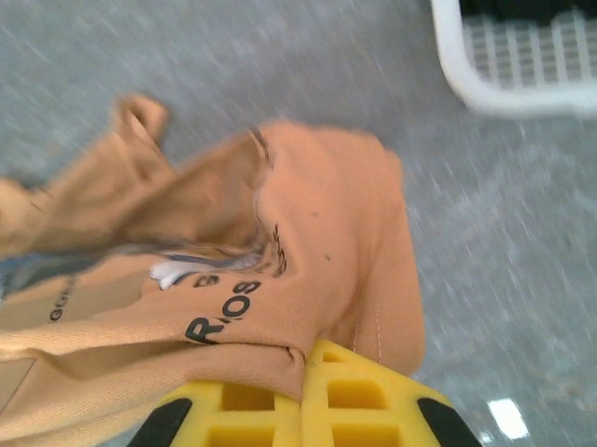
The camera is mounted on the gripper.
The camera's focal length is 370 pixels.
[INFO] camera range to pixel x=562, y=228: 11 inches.
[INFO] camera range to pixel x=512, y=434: 10 inches.
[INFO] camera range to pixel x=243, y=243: 11 inches.
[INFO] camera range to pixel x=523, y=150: 11 inches.
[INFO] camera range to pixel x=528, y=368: 11 inches.
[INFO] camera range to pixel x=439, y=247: 11 inches.
